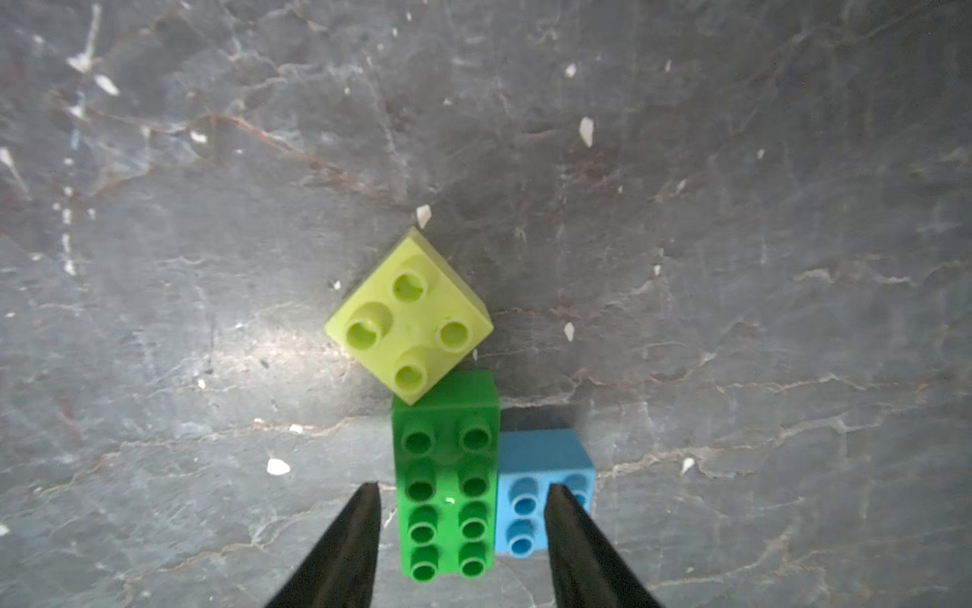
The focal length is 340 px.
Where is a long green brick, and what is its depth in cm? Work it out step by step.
Pixel: (447, 429)
Edge pixels: (396, 479), (497, 473)
Size in pixels = √((497 − 396)² + (479 − 473)²) = 101 px
True size ≈ 3.0 cm
Distance = focal length × true size / size in pixels = 340 × 3.0 / 101 = 10.1 cm
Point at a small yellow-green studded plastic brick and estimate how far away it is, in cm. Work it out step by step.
Pixel: (413, 319)
Edge pixels: (367, 277), (459, 360)
Size in pixels = √((459 − 367)² + (360 − 277)²) = 124 px
True size ≈ 3.1 cm
Distance = focal length × true size / size in pixels = 340 × 3.1 / 124 = 8.5 cm
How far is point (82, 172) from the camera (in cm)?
8.7
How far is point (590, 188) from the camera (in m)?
0.100
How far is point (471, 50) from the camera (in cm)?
8.6
